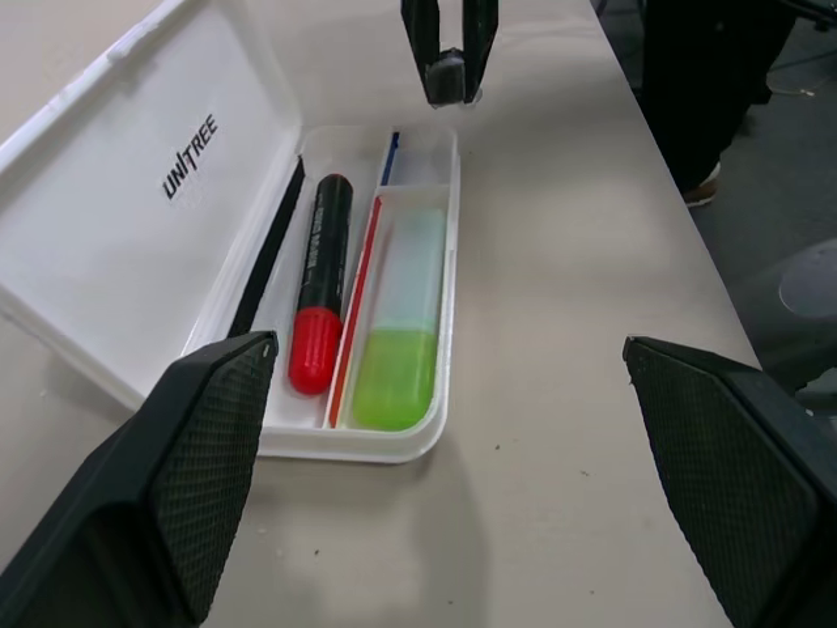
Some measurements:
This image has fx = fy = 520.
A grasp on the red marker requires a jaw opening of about 17 mm.
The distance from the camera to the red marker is 212 mm.
